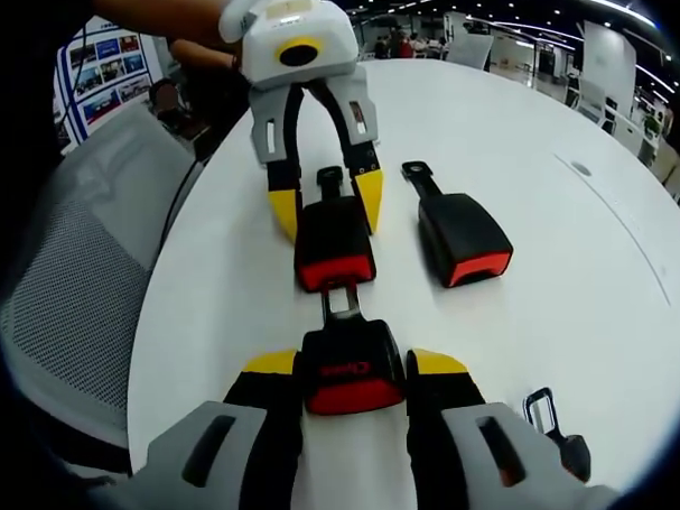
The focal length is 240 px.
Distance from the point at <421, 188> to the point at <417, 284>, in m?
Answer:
0.101 m
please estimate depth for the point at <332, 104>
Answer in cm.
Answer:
15.9 cm
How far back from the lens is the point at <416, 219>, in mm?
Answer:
192 mm
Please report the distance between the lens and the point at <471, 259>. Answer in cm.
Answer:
12.5 cm
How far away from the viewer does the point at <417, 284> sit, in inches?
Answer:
6.0 in
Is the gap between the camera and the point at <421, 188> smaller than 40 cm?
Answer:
Yes
